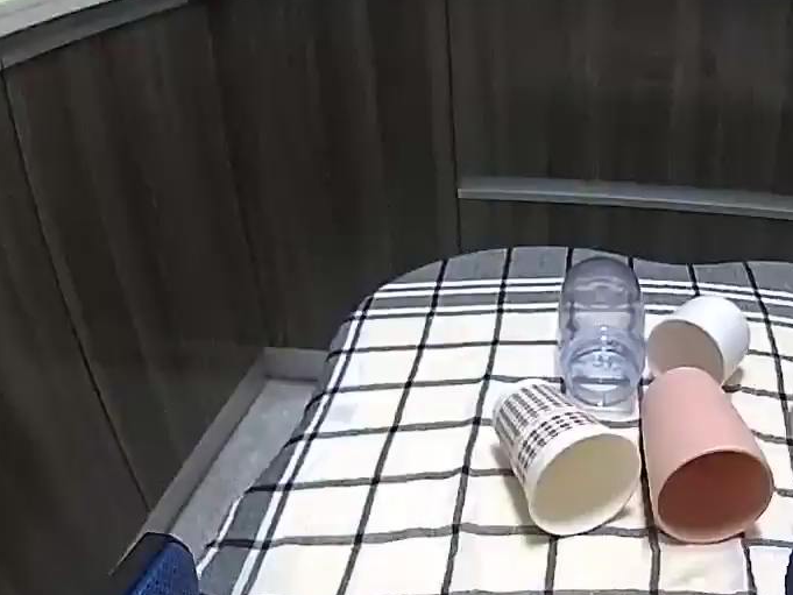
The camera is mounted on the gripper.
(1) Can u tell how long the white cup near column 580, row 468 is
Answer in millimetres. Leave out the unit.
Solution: 100
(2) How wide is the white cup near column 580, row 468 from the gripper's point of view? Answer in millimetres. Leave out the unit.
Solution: 66
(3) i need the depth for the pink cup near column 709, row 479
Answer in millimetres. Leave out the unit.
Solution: 427
